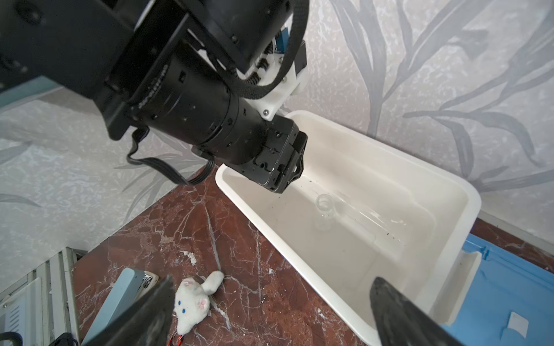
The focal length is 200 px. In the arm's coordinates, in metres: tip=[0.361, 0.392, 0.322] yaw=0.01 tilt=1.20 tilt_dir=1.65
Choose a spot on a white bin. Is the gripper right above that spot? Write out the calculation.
White bin: at (406, 207)
Spot straight below the gripper: (301, 337)
Error right in the image ≈ 0.205 m
Error up in the image ≈ 0.154 m
Image right, in the arm's axes = (cos(yaw), sin(yaw)) = (cos(0.01), sin(0.01)) = (1.000, 0.010)
Image up, in the arm's axes = (-sin(yaw), cos(yaw)) = (-0.010, 1.000)
Move = error right × image right + error up × image up = 0.205 × (1.000, 0.010) + 0.154 × (-0.010, 1.000) = (0.203, 0.156) m
Goal = tip + move = (0.361, 0.392) + (0.203, 0.156) = (0.564, 0.548) m
Length of the move = √(0.203² + 0.156²) = 0.256 m
Lined up (within 0.02 m)? 0.256 ≥ 0.02, so no
